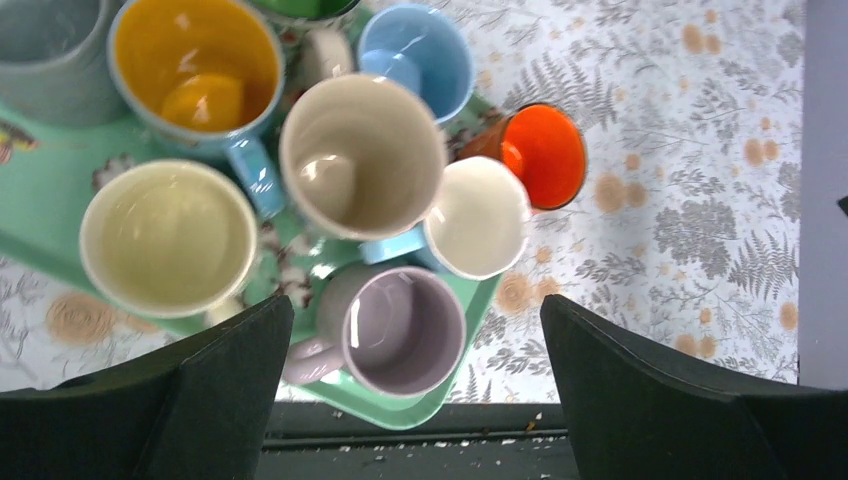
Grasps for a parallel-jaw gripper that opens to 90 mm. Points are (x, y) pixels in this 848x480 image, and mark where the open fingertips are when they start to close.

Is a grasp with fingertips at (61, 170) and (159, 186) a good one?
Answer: No

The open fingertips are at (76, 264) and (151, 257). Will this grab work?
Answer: Yes

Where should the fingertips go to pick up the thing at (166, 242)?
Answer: [[86, 283], [253, 292]]

